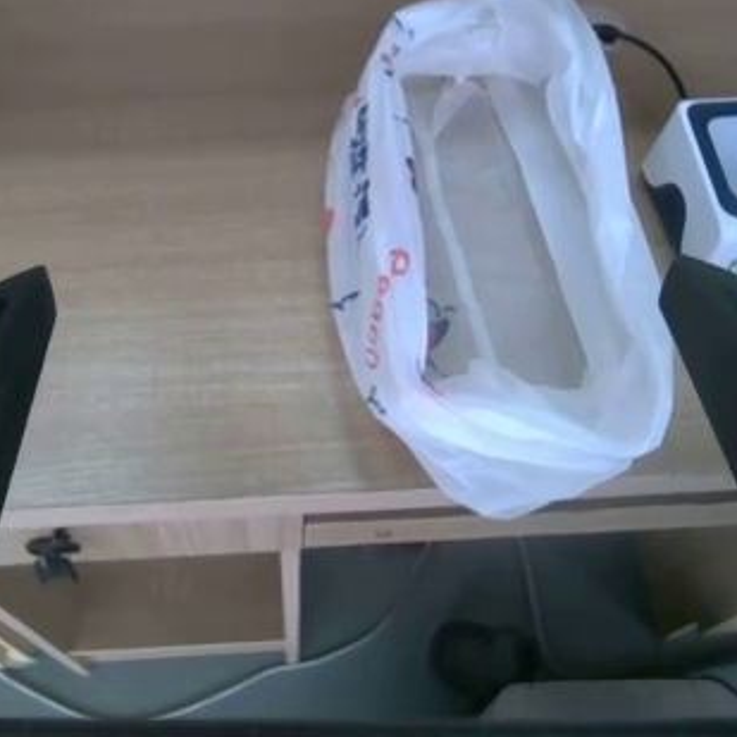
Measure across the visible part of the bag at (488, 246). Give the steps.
True span ~ 17.8 cm
Edge pixels: (329, 284), (633, 212)
Span in pixels = sqrt((633 - 329)**2 + (284 - 212)**2) = 312 px
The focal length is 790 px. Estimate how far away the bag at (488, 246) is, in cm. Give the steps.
Depth = focal length * true span / span in pixels = 790 * 17.8 / 312 = 45.1 cm
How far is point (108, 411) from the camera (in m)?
0.464
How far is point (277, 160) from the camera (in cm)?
57.5
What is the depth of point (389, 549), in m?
1.132
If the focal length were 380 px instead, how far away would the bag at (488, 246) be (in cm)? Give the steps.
Depth = focal length * true span / span in pixels = 380 * 17.8 / 312 = 21.7 cm
